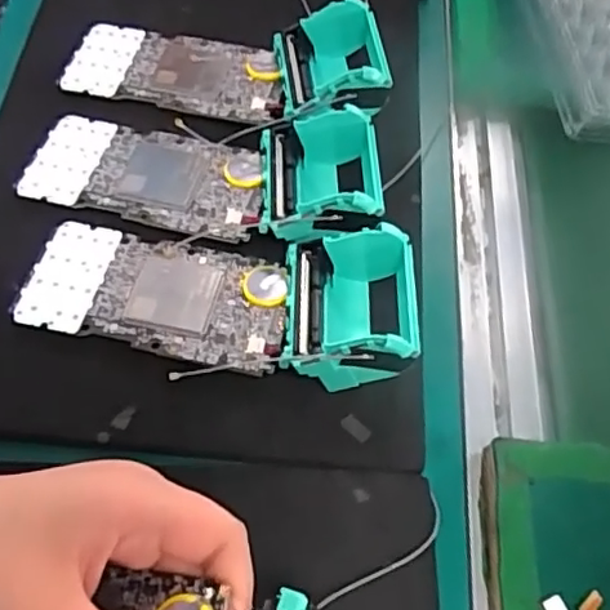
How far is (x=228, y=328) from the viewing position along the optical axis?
0.35 metres

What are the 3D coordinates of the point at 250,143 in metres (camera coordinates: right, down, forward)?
(-0.031, -0.093, 0.416)

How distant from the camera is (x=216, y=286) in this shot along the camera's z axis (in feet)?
1.20

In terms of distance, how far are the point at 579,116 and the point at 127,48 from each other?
28.7 centimetres

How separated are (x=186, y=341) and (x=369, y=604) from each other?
143 mm

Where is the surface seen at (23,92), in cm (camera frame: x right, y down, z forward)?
(-17.5, -13.2, 44.5)

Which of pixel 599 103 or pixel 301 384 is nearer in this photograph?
pixel 301 384

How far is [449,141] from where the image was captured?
454mm

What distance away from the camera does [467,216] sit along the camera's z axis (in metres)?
0.43

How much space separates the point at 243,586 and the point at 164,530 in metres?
0.03

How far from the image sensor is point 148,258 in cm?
37.2

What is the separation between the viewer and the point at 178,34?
0.47 metres

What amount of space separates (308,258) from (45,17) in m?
0.27

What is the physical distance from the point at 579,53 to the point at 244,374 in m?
0.32

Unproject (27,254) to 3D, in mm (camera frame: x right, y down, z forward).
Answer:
(-145, -26, 375)

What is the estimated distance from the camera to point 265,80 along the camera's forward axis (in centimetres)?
44.2

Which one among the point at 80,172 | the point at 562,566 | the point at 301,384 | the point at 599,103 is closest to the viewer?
the point at 562,566

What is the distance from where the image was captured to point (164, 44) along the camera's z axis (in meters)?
0.46

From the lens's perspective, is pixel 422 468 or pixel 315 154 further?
pixel 315 154

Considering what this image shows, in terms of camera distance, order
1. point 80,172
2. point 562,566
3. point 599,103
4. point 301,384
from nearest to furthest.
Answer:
point 562,566
point 301,384
point 80,172
point 599,103

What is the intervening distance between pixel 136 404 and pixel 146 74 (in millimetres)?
217

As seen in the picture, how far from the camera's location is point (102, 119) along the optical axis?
0.42 meters

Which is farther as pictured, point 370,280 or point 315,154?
point 315,154
